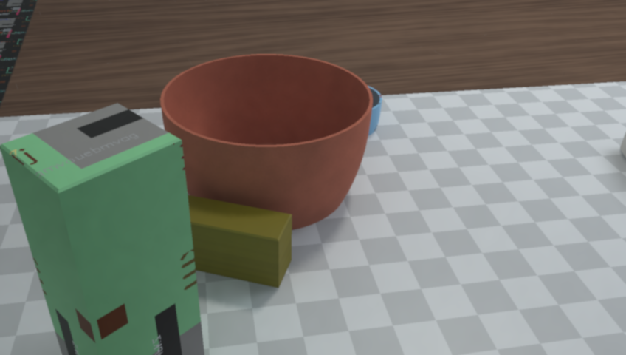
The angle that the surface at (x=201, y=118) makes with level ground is 79 degrees.
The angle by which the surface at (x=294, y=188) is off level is 82 degrees.
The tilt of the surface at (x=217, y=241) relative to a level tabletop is 90 degrees.
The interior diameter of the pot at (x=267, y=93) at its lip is 12cm.
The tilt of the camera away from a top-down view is 57 degrees.
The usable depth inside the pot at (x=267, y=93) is 6cm.
